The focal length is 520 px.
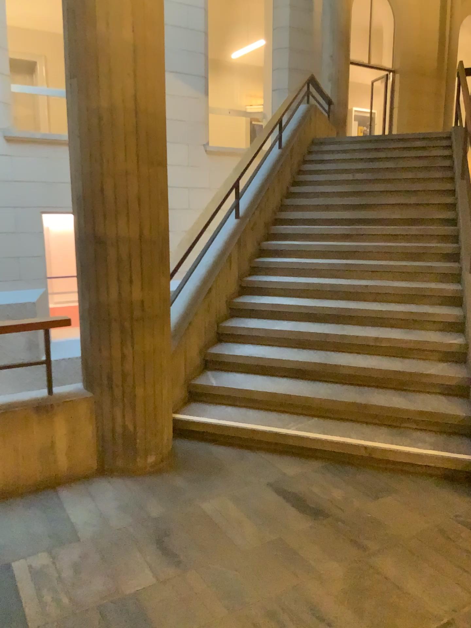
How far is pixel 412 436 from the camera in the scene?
10.8ft

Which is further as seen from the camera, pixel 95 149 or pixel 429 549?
pixel 95 149

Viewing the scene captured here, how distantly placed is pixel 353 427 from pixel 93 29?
2773mm

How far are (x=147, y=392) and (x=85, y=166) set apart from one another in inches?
51.5

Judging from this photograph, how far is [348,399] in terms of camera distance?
3.65 metres

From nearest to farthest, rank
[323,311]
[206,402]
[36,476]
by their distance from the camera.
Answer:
[36,476], [206,402], [323,311]

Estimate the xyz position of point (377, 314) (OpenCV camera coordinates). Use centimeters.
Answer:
(119, 6, 436)

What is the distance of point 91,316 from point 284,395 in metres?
1.52

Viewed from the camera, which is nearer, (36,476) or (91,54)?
(91,54)

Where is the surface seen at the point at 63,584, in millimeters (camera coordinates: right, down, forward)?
(-710, 1152, 2184)

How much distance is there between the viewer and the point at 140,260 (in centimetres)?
292

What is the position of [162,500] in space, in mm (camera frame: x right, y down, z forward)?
(-390, 1040, 2822)

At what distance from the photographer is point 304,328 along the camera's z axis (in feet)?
14.1

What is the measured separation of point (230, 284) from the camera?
15.2 feet

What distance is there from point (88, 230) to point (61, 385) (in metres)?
0.96

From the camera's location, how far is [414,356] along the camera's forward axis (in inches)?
153

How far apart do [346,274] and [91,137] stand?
9.00 ft

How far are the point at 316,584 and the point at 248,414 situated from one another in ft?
5.11

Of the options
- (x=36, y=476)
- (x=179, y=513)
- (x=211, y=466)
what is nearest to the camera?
(x=179, y=513)

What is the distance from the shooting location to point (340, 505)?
2764 mm

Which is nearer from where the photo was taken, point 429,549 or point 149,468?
point 429,549

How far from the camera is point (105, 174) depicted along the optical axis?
281cm

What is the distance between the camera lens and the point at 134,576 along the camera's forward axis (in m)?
2.22
